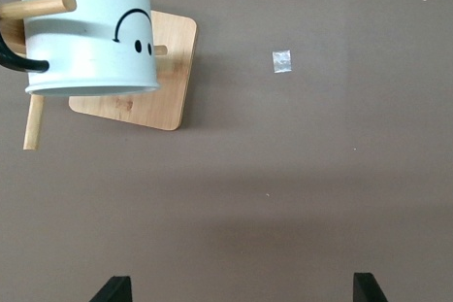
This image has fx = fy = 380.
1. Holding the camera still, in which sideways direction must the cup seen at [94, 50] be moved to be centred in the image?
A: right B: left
A: right
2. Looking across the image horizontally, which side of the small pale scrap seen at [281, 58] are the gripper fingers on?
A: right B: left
B: left
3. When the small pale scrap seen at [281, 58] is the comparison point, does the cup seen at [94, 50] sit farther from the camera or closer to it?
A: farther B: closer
B: closer
